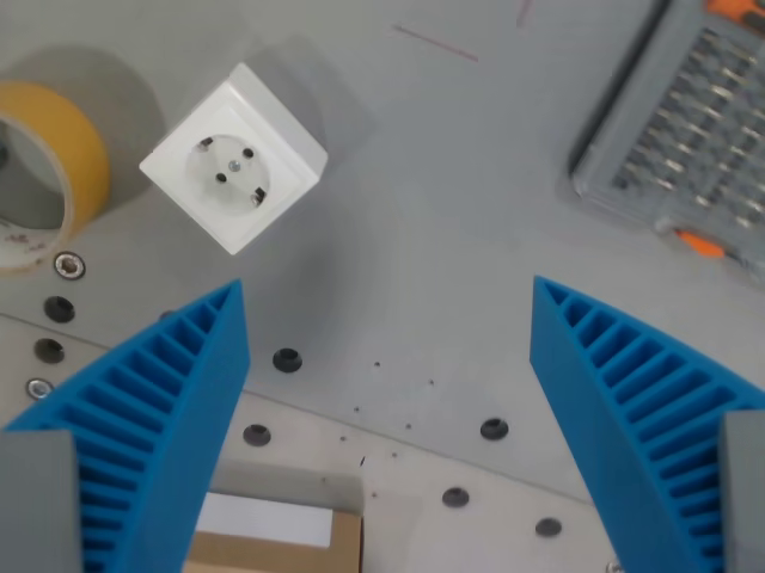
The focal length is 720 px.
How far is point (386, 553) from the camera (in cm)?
50.9
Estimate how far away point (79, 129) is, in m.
0.37
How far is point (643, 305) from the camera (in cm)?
42.7
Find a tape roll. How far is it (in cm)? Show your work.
Location: (65, 146)
Edges: (54, 92), (54, 252)
Apparent size = 252 − 92 = 160 px
Physical size ≈ 8.3 cm
Depth = focal length × physical size / apparent size = 720 × 8.3 / 160 = 37.4 cm
